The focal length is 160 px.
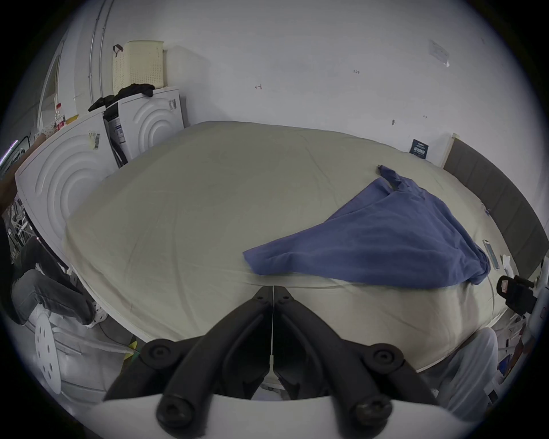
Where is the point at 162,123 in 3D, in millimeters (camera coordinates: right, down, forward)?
(-741, -636, 777)

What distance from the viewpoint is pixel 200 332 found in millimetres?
153

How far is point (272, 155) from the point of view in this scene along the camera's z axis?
1.674 feet

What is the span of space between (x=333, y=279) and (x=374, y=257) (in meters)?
0.080

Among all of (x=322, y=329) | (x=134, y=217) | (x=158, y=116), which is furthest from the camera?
(x=158, y=116)

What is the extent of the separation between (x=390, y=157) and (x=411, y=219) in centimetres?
56.1

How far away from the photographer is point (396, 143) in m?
0.900

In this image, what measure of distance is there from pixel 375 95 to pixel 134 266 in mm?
1392

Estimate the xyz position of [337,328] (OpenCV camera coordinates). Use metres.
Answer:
(0.076, 0.131, 0.159)

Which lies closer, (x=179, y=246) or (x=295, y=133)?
(x=179, y=246)

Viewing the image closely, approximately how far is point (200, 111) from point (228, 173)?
1068 mm

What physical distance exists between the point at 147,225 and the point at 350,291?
0.391 metres

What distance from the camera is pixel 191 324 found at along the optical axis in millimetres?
159

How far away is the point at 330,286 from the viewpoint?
20.4cm

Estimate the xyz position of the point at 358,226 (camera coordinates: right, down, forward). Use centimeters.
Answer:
(15.2, 1.2, 27.1)

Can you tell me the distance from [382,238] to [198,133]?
0.949 metres

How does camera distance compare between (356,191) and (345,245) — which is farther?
(356,191)

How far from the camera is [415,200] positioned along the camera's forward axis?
0.332 metres

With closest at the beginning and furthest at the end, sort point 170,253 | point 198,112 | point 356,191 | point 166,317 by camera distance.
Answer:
point 166,317 → point 170,253 → point 356,191 → point 198,112

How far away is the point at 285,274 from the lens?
22.0 centimetres

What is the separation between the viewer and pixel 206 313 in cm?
17.3

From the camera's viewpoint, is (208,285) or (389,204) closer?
(208,285)

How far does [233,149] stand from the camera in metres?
0.551
